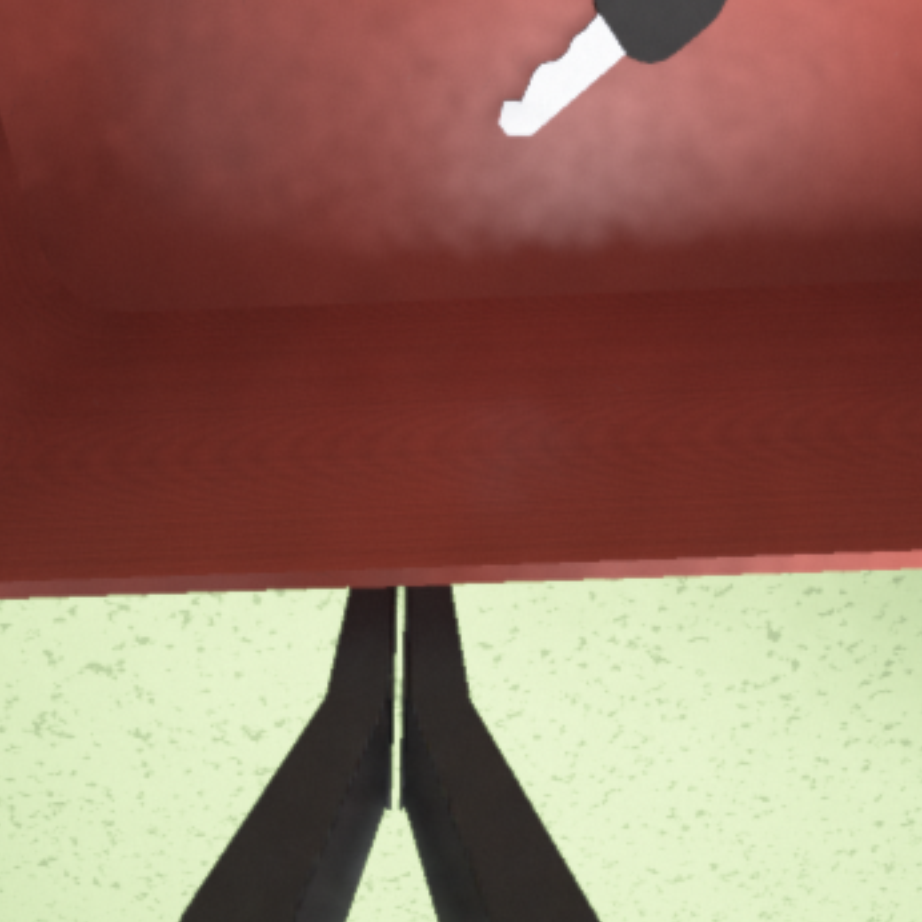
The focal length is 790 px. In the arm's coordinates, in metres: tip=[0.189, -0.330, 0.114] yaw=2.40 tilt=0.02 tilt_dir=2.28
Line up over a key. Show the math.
Key: at (632, 14)
Spot straight below the gripper: (400, 416)
Gap right in the picture ~ 0.038 m
Gap up in the picture ~ 0.082 m
Picture right, in the arm's axes = (cos(yaw), sin(yaw)) = (cos(2.40), sin(2.40)) = (-0.737, 0.675)
Picture up, in the arm's axes = (-sin(yaw), cos(yaw)) = (-0.675, -0.737)
Move = gap right * picture right + gap up * picture up = 0.038 * (-0.737, 0.675) + 0.082 * (-0.675, -0.737) = (-0.083, -0.035) m
Target = tip + move = (0.189, -0.330) + (-0.083, -0.035) = (0.106, -0.365) m
Distance to move = sqrt((-0.083)**2 + (-0.035)**2) = 0.090 m
Lined up before the move (within 0.02 m)? 0.090 >= 0.02, so no
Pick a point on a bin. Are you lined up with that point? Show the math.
Bin: at (273, 195)
Spot straight below the gripper: (400, 416)
Gap right in the picture ~ -0.025 m
Gap up in the picture ~ 0.051 m
Picture right, in the arm's axes = (cos(yaw), sin(yaw)) = (cos(2.40), sin(2.40)) = (-0.737, 0.675)
Picture up, in the arm's axes = (-sin(yaw), cos(yaw)) = (-0.675, -0.737)
Move = gap right * picture right + gap up * picture up = -0.025 * (-0.737, 0.675) + 0.051 * (-0.675, -0.737) = (-0.016, -0.054) m
Target = tip + move = (0.189, -0.330) + (-0.016, -0.054) = (0.173, -0.384) m
Distance to move = sqrt((-0.016)**2 + (-0.054)**2) = 0.056 m
Lined up (within 0.02 m)? 0.056 >= 0.02, so no
